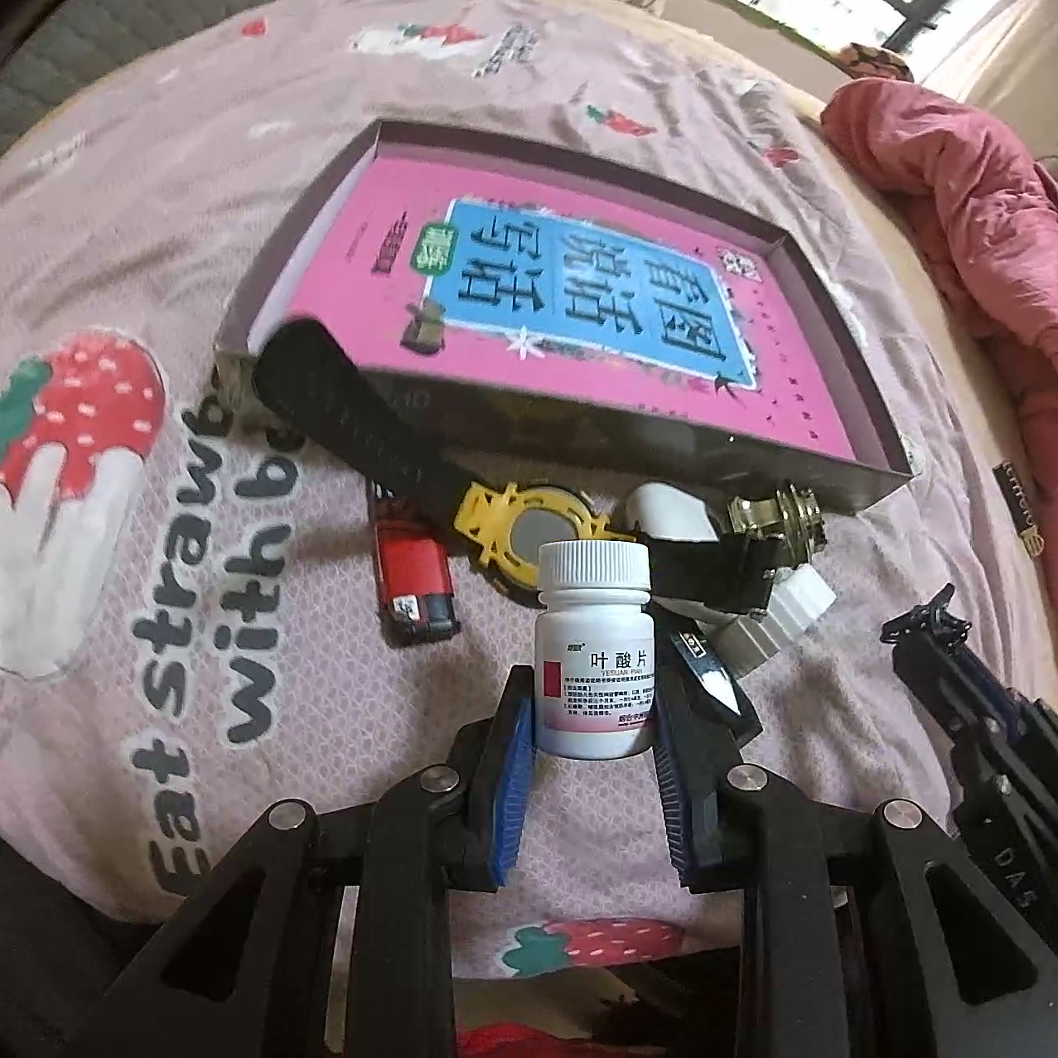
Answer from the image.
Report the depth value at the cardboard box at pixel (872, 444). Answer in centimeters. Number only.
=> 25.0
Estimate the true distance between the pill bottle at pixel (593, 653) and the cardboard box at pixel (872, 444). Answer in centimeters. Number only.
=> 22.7
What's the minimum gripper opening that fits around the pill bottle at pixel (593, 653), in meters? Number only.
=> 0.026
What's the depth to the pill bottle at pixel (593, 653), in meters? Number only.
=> 0.101
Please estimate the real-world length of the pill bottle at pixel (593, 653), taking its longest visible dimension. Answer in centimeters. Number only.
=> 4.7
